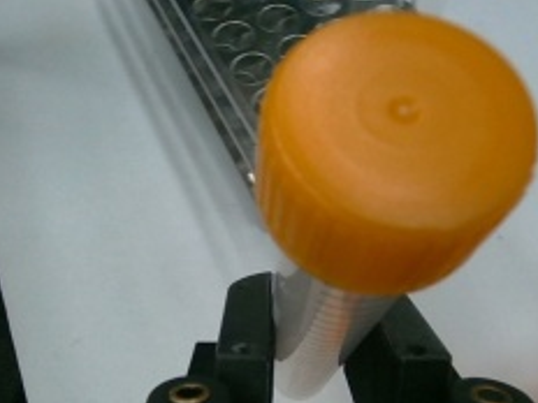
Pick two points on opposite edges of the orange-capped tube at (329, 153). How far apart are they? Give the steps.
Physical span ≈ 2.2 cm
Edge pixels: (269, 85), (439, 278)
Span in pixels = √((439 − 269)² + (278 − 85)²) = 257 px
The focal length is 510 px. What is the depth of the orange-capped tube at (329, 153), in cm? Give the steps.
Distance = focal length × physical span / span in pixels = 510 × 2.2 / 257 = 4.4 cm
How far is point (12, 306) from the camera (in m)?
0.268
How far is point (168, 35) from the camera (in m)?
0.316
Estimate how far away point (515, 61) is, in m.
0.319
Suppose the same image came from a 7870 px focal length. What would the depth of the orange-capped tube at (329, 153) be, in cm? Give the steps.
Distance = focal length × physical span / span in pixels = 7870 × 2.2 / 257 = 67.4 cm
